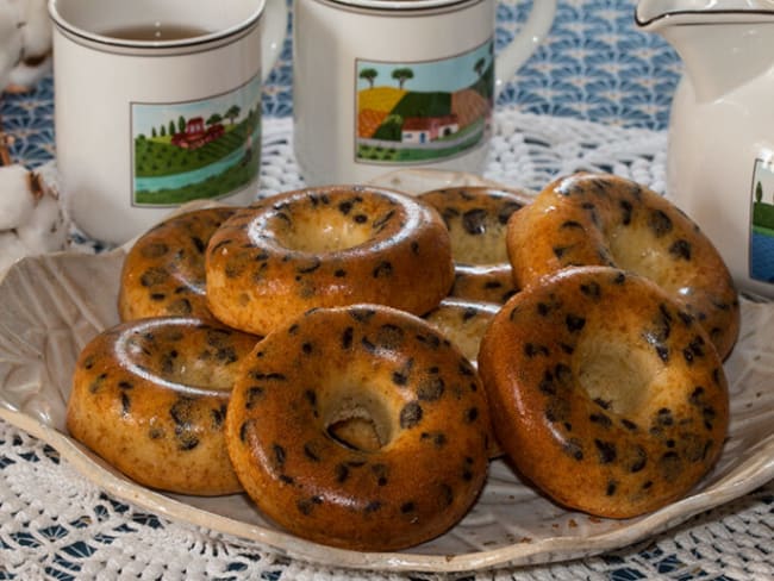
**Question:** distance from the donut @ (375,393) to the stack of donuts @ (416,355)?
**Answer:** 0.018 m

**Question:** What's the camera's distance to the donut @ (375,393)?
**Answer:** 0.655 m

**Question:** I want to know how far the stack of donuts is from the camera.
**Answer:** 0.649 m

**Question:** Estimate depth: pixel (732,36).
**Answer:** 0.744 m

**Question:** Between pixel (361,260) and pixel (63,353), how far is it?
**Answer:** 0.103 m

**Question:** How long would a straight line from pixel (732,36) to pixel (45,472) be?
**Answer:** 0.267 m

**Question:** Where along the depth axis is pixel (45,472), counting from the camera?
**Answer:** 0.695 m

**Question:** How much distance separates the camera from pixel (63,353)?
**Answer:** 0.709 m

